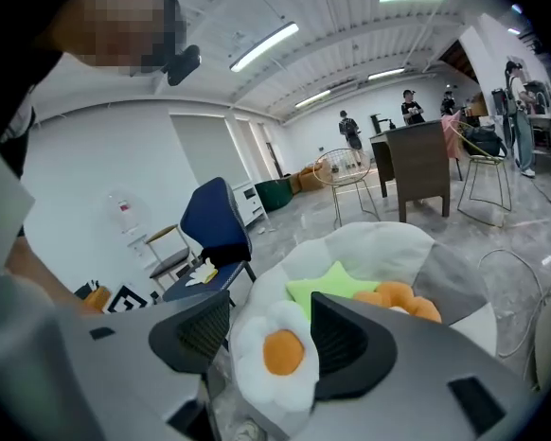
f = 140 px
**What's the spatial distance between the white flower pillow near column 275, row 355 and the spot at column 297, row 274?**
It's about 35.9 cm.

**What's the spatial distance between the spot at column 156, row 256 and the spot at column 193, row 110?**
It's about 272.9 cm.

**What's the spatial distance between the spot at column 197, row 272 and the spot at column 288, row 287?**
It's about 44.4 cm.

